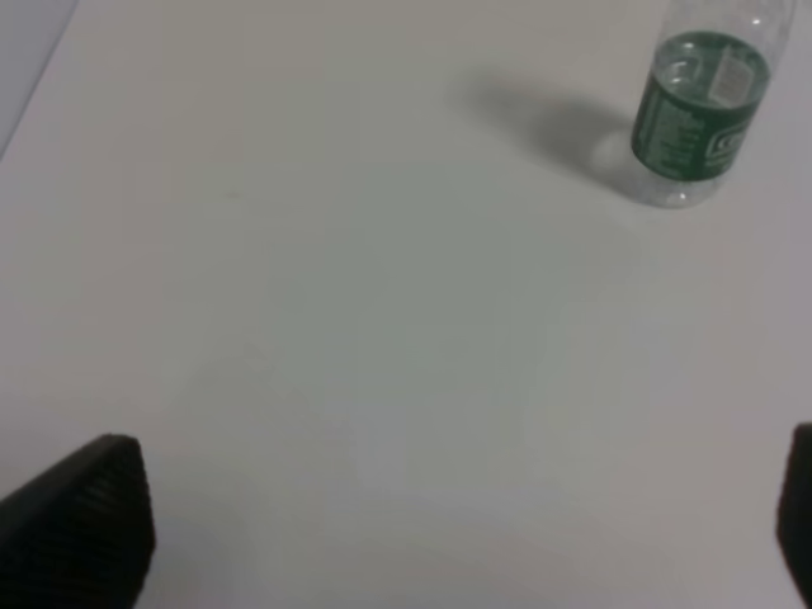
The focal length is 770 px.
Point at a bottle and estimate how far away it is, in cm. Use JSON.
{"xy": [720, 47], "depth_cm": 37.5}
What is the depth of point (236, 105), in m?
0.513
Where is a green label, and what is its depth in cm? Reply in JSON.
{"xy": [708, 79], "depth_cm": 38.1}
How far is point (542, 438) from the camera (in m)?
0.362
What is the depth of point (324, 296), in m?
0.417
